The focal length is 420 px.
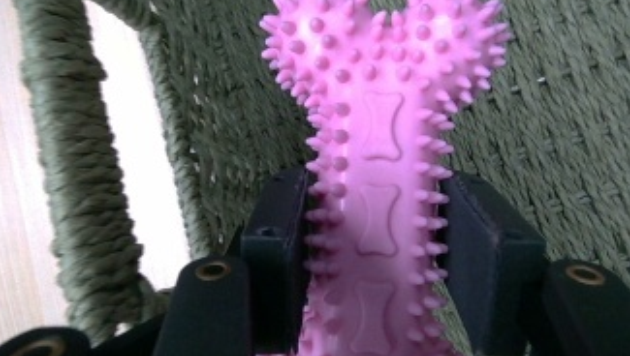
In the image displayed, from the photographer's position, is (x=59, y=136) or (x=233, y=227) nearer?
(x=59, y=136)

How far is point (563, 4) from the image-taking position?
17.0 centimetres

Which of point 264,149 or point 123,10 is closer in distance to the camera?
point 123,10

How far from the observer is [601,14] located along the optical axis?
0.166 metres

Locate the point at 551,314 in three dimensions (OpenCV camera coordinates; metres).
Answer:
(0.034, 0.020, 0.059)

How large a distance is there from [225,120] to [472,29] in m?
0.120

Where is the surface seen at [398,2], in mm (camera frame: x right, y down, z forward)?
(38, -79, 186)

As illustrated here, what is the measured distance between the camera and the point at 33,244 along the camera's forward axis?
0.229m

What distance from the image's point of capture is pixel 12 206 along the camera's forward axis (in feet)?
0.769

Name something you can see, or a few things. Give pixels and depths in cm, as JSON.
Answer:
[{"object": "pink spiky bone toy", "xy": [377, 178], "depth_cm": 7.5}]

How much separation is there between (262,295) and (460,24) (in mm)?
59

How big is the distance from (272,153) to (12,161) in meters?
0.153

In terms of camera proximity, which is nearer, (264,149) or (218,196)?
(218,196)

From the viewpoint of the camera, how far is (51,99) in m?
0.085

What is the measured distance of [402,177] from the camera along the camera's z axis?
74mm

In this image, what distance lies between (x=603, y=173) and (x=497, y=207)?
118 mm

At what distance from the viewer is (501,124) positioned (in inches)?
6.79

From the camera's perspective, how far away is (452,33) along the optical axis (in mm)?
75
